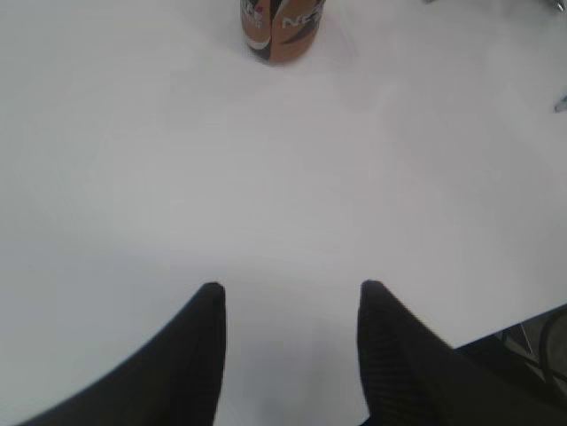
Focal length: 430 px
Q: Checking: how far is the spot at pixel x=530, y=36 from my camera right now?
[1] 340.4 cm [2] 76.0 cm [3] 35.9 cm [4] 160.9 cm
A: [3] 35.9 cm
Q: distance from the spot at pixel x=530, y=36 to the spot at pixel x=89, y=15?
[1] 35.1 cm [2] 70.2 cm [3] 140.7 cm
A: [1] 35.1 cm
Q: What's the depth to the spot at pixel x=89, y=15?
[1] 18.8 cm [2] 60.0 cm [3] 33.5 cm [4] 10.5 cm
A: [3] 33.5 cm
